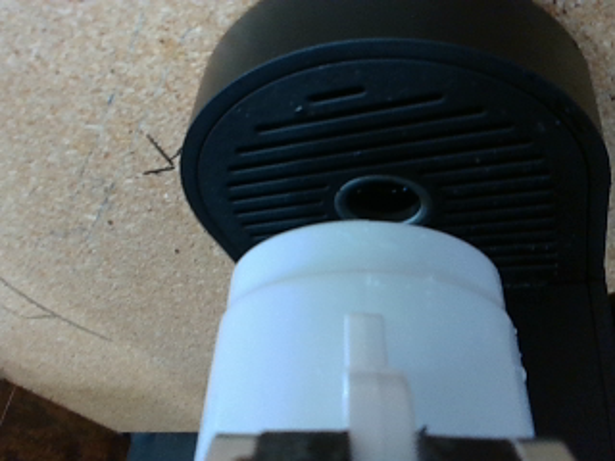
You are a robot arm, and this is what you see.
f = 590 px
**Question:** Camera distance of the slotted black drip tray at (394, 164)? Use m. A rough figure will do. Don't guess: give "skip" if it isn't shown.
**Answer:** 0.16

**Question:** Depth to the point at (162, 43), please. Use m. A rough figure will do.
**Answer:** 0.17

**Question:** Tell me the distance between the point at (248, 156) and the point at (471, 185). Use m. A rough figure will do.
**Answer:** 0.06

